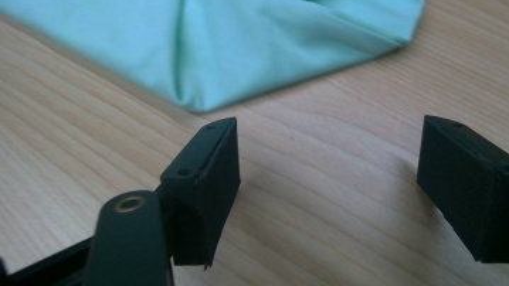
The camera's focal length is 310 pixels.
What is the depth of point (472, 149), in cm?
7.2
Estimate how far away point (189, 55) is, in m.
0.140
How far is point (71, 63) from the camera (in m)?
0.142
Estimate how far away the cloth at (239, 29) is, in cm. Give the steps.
True span ≈ 18.6 cm
Edge pixels: (37, 29), (416, 29)
Span in the image = 416 - 37 = 379 px
Depth = focal length * true span / span in the image = 310 * 18.6 / 379 = 15.2 cm
